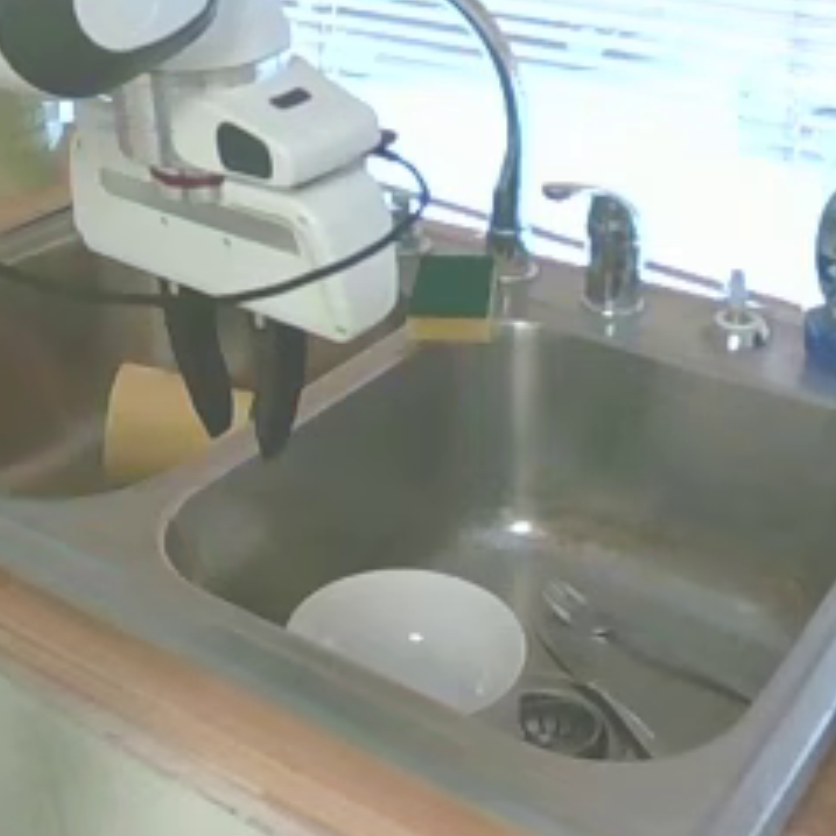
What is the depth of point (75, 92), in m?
0.54
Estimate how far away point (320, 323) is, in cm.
64.1
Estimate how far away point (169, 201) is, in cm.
68.5
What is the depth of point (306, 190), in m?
0.61
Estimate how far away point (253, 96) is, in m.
0.62
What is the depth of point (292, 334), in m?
0.69
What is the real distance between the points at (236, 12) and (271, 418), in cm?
21.2
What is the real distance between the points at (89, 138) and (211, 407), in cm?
15.9
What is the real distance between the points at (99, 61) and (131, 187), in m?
0.18
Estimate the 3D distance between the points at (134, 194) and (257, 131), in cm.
12.4
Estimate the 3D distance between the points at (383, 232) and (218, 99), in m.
0.10
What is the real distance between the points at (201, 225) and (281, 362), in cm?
7.9
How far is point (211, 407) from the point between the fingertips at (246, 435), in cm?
2.5
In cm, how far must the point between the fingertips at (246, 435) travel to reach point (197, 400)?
3.2
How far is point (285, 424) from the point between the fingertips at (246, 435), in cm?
3.9
